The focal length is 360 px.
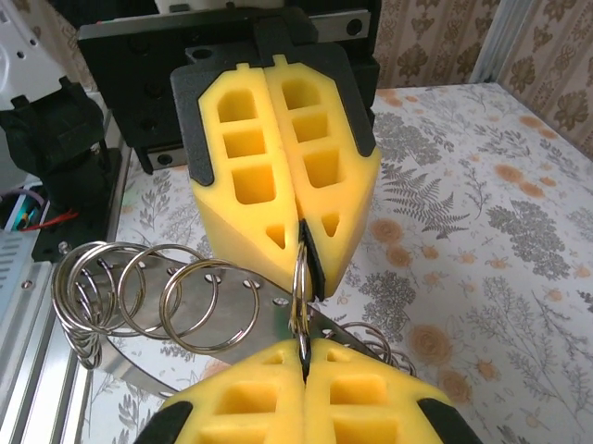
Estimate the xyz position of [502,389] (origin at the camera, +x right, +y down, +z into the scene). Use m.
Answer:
(0.182, 0.150, 0.319)

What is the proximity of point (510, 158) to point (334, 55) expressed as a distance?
56.0cm

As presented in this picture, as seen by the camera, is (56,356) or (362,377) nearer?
(362,377)

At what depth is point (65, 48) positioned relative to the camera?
0.608 meters

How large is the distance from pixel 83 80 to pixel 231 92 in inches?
27.65

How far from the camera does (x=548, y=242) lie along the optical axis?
443mm

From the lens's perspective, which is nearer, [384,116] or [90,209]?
[90,209]

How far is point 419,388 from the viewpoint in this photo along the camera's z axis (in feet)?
0.216

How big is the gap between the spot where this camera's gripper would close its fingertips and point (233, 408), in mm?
26

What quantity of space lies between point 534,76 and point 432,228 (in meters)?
0.486

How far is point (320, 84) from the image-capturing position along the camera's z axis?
4.06 inches

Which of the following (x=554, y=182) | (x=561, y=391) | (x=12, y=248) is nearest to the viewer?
(x=561, y=391)

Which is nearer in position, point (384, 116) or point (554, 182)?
point (554, 182)

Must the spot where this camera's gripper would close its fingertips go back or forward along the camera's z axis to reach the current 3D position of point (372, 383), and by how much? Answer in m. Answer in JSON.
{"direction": "back", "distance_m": 0.022}

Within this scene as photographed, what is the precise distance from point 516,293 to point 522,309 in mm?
19

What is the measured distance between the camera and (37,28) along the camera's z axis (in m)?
0.579

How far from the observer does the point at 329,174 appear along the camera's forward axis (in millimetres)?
101

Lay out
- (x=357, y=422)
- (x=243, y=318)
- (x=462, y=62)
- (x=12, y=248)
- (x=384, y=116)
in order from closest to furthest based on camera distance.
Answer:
(x=357, y=422)
(x=243, y=318)
(x=12, y=248)
(x=384, y=116)
(x=462, y=62)

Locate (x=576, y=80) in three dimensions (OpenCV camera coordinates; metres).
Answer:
(0.482, -0.247, 0.622)

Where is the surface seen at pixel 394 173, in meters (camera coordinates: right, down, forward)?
(0.138, -0.070, 0.524)

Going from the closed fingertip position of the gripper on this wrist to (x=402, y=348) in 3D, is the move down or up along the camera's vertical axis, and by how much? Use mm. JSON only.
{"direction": "down", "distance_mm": 85}

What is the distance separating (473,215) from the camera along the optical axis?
1.543ft

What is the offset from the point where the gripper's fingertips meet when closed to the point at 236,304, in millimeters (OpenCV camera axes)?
(-22, -8, 28)

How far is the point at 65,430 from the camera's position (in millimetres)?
285

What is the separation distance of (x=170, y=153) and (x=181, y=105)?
0.182 feet

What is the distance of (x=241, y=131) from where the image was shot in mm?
95

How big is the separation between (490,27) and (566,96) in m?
0.219
